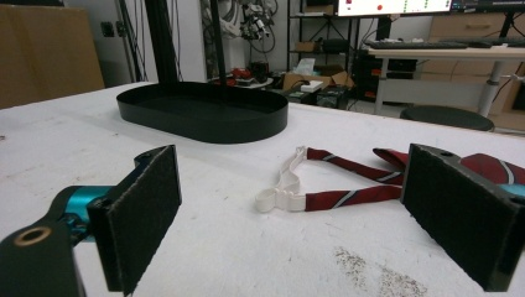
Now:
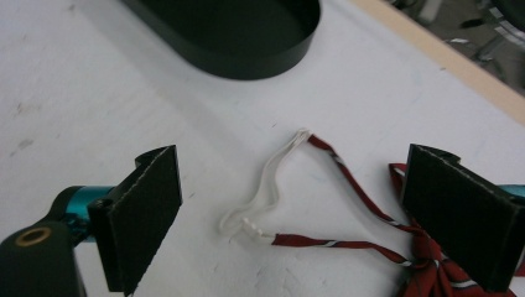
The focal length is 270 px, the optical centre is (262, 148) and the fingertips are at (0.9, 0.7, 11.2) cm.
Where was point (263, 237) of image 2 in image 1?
[296, 198]
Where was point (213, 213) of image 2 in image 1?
[247, 203]
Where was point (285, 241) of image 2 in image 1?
[315, 199]
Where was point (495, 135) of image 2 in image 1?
[443, 134]
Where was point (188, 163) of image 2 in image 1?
[219, 183]
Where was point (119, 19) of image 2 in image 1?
[150, 133]
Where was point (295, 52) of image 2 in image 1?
[278, 116]
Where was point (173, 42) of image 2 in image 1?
[192, 129]
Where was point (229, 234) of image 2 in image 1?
[266, 210]
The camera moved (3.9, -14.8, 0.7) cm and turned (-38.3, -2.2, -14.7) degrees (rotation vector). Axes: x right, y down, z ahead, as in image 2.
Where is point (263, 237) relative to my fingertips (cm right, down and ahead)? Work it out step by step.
Match in image 1: (296, 198)
Lens distortion: small
Corrected for the turn = (296, 198) rotated by (38.3, 2.2, 14.7) degrees = (321, 18)
Parallax in y = 18 - 237 = -219 px
Pixels from centre = 18 - 148 = -130 px
Depth = (focal length · move down - pixels from centre · move ahead) / parallax = (270 · (-14.8) - (-130) · 0.7) / (-219) = (-3996 - (-91)) / (-219) = -3905 / (-219) = 17.8 cm
Right of the camera = (x - centre x) · depth / focal length = (263 - 262) · 17.8 / 270 = 0.1 cm
Down from the camera = (y - centre y) · depth / focal length = (237 - 148) · 17.8 / 270 = 5.9 cm
Offset = (right, down, depth) - fingertips = (0.1, 5.9, 17.8) - (0.9, 0.7, 11.2) = (-0.8, 5.2, 6.6) cm
Would the fingertips close on that exact spot? no
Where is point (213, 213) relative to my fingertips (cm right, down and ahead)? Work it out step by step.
Match in image 1: (247, 203)
Lens distortion: small
Corrected for the turn = (247, 203) rotated by (38.3, 2.2, 14.7) degrees = (267, 9)
Parallax in y = 9 - 213 = -204 px
Pixels from centre = 9 - 148 = -139 px
Depth = (focal length · move down - pixels from centre · move ahead) / parallax = (270 · (-14.8) - (-139) · 0.7) / (-204) = (-3996 - (-97.3)) / (-204) = -3898.7 / (-204) = 19.1 cm
Right of the camera = (x - centre x) · depth / focal length = (213 - 262) · 19.1 / 270 = -3.5 cm
Down from the camera = (y - centre y) · depth / focal length = (213 - 148) · 19.1 / 270 = 4.6 cm
Offset = (right, down, depth) - fingertips = (-3.5, 4.6, 19.1) - (0.9, 0.7, 11.2) = (-4.4, 3.9, 7.9) cm
Would the fingertips close on that exact spot? no
